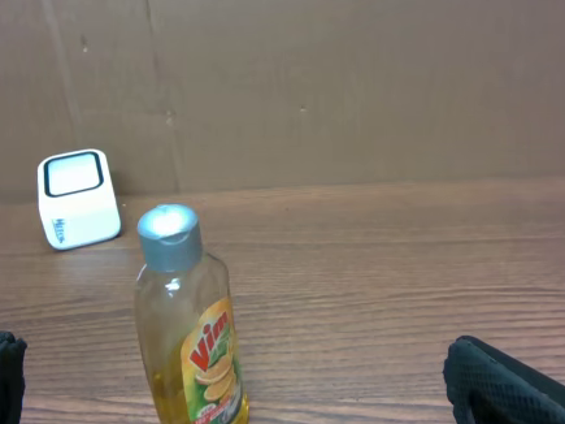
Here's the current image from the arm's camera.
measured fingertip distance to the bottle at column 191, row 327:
13.2 centimetres
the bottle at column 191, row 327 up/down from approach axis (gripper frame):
down 8.0 centimetres
